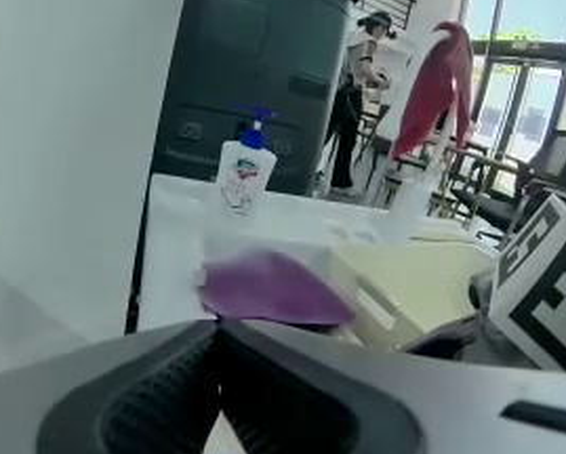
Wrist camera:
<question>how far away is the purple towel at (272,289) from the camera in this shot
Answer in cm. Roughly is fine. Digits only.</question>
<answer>32</answer>
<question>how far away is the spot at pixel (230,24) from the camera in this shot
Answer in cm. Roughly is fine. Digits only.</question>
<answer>56</answer>
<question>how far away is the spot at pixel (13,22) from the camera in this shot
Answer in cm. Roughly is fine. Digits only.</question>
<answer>16</answer>
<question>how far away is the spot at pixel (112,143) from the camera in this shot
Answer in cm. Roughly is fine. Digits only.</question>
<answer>24</answer>
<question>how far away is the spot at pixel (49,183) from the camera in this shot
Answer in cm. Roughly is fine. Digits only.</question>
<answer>24</answer>
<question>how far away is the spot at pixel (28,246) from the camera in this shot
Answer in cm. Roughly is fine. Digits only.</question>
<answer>26</answer>
